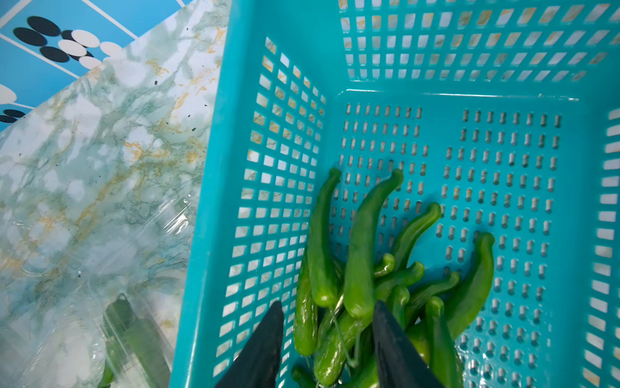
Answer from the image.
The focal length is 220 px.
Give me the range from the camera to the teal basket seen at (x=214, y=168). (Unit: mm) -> It's about 114 mm away.
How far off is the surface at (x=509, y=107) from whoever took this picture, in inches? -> Roughly 6.7 in from the viewpoint.
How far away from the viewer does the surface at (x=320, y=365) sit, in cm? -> It's 14.8 cm away.
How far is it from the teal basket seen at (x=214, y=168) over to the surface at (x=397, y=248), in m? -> About 0.139 m.
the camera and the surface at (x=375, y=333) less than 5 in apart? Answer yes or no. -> yes
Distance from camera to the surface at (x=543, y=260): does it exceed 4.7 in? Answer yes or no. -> yes
